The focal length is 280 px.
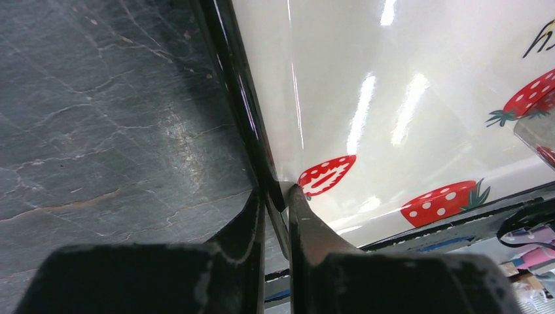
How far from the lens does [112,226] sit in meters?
0.141

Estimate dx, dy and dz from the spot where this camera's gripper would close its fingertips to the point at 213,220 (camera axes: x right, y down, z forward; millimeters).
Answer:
(-38, 18, 15)

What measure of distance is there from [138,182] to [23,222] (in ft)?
0.171

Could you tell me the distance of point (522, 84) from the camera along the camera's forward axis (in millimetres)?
141

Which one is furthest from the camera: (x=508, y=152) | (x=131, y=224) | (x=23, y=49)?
(x=508, y=152)

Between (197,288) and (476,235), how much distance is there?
0.467 m

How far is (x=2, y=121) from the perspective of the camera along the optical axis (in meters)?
0.083

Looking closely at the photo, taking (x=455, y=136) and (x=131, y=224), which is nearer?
(x=131, y=224)

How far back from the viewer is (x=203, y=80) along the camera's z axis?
91mm

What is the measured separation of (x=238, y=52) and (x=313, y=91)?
1.33 inches

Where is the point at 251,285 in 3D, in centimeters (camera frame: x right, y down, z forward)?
(-0.7, 3.0, 6.8)

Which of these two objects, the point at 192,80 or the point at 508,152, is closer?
the point at 192,80

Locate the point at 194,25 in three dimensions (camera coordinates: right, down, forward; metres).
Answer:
(-0.024, -0.037, 0.077)

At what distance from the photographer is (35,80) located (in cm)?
7.7

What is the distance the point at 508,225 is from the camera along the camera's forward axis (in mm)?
386

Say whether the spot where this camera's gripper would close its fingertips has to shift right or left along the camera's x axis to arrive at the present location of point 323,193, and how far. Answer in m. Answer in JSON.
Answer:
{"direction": "right", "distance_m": 0.027}

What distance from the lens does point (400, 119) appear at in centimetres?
13.7

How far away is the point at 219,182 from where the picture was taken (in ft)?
0.451

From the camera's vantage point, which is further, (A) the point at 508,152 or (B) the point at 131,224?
(A) the point at 508,152

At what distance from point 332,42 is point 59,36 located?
7.5 centimetres

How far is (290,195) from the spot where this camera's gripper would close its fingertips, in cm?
1.3

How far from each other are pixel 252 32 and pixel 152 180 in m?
0.077

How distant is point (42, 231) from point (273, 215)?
108mm

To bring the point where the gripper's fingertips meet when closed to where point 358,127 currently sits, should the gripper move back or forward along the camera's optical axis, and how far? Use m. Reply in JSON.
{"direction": "back", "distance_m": 0.018}

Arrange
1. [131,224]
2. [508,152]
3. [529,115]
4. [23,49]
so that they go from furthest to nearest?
[508,152] → [529,115] → [131,224] → [23,49]

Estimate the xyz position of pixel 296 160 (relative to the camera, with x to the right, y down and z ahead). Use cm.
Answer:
(0.7, 0.1, 13.6)

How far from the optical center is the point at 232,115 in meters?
0.106
